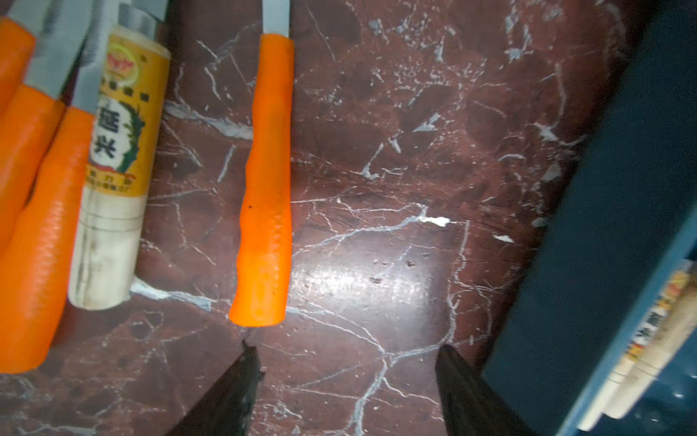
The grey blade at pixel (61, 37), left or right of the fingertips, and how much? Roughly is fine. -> left by 0.13 m
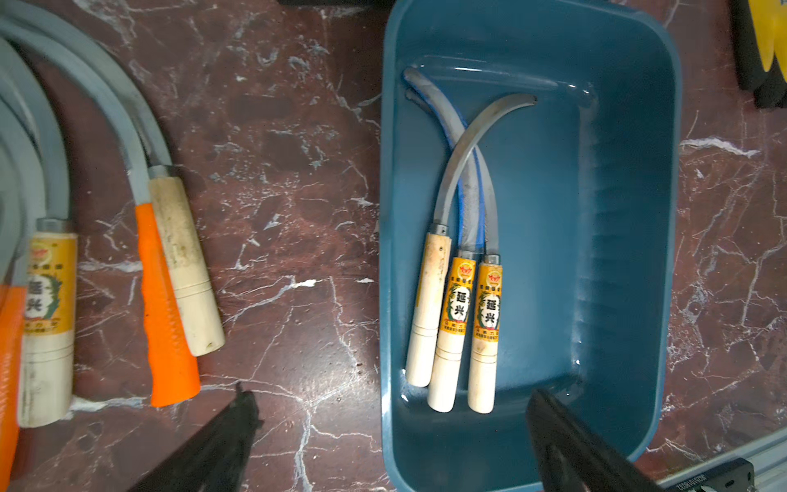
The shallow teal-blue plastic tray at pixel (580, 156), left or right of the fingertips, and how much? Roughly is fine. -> right by 0.20 m
